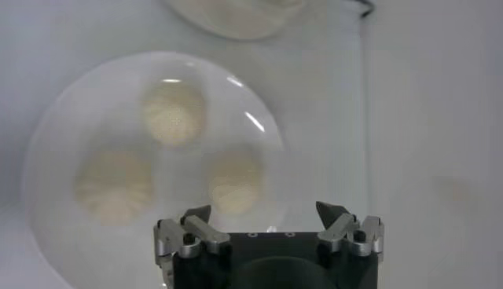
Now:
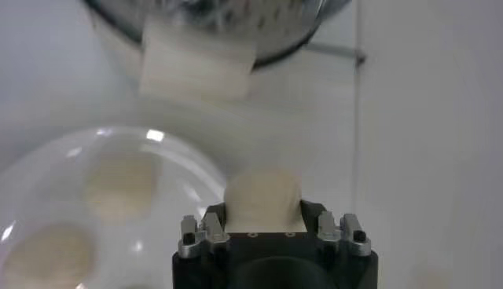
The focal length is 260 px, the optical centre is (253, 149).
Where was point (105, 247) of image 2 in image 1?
[160, 173]
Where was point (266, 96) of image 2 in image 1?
[288, 39]
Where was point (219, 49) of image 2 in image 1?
out of view
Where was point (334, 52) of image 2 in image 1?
[342, 4]
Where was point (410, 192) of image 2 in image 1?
[408, 131]
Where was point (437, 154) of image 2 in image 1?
[426, 99]
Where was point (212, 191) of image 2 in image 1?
[251, 122]
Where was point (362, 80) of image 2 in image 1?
[366, 31]
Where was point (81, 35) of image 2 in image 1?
out of view
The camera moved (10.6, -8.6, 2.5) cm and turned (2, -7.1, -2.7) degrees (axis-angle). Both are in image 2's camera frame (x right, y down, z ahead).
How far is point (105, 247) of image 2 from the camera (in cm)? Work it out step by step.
In image 1: (160, 173)
Lens distortion: small
Without the rotation = (160, 173) rotated by (-2, 7.1, 2.7) degrees = (194, 178)
Shift in x = 194 − 105 = 89 px
Pixels from centre = 194 − 253 = -59 px
Depth = (focal length × move right − pixels from centre × move ahead) ÷ shift = (260 × 10.6 − (-59) × 2.5) ÷ 89 = (2756 − (-147.5)) ÷ 89 = 2903.5 ÷ 89 = 32.6 cm
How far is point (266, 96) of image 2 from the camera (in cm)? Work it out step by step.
In image 1: (288, 39)
Lens distortion: small
Without the rotation = (288, 39) rotated by (-2, 7.1, 2.7) degrees = (326, 49)
Shift in x = 326 − 266 = 60 px
Pixels from centre = 326 − 253 = 73 px
Depth = (focal length × move right − pixels from centre × move ahead) ÷ shift = (260 × 10.6 − 73 × 2.5) ÷ 60 = (2756 − 182.5) ÷ 60 = 2573.5 ÷ 60 = 42.9 cm
